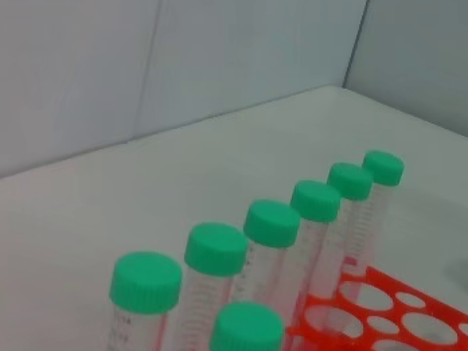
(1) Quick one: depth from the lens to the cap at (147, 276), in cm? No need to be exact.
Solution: 24 centimetres
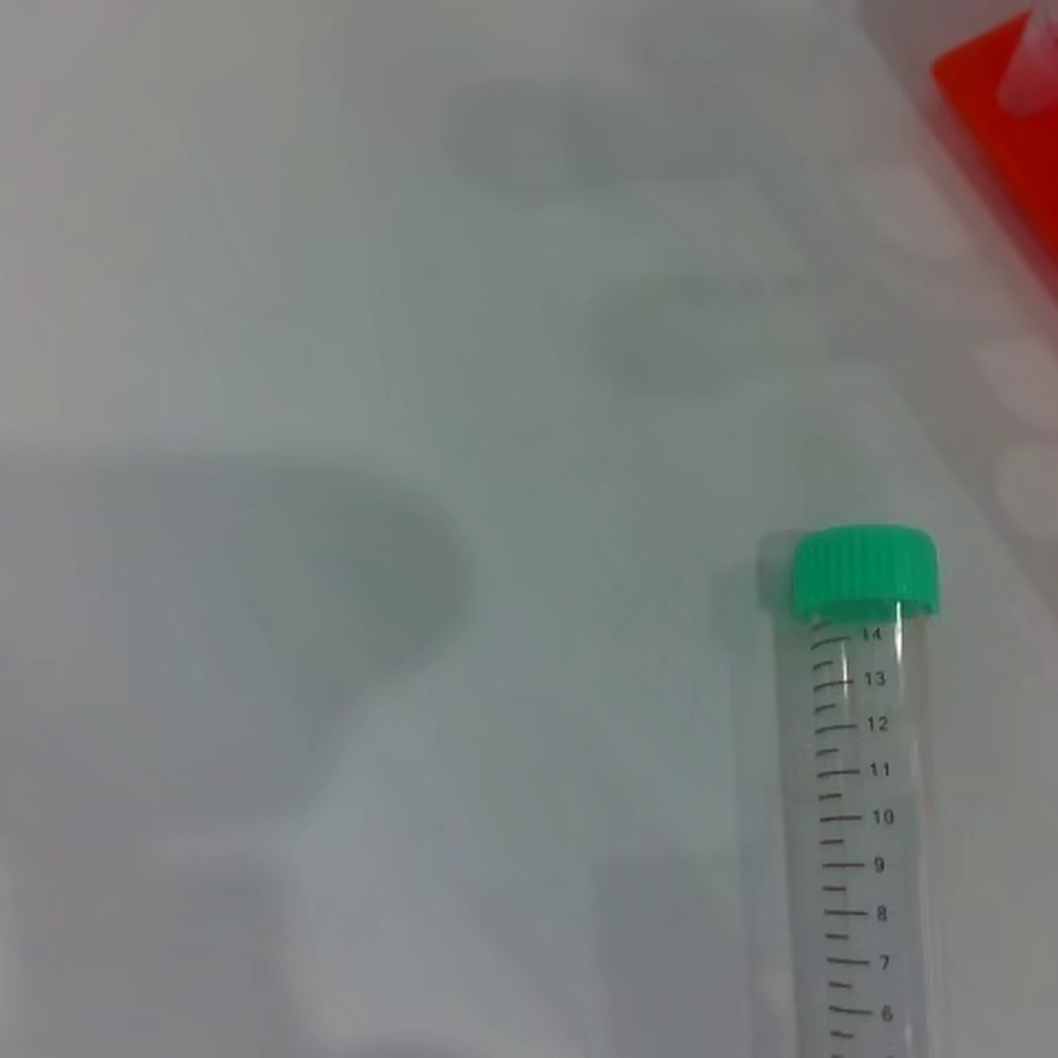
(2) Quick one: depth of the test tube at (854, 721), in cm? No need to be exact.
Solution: 19 centimetres
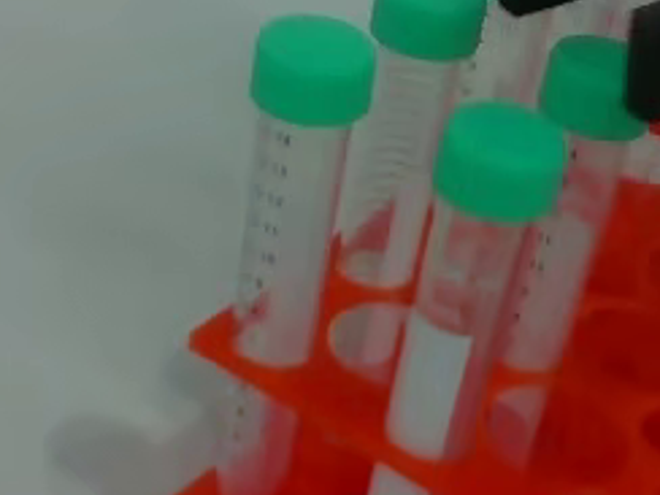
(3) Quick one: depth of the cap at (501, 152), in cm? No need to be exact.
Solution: 26 centimetres
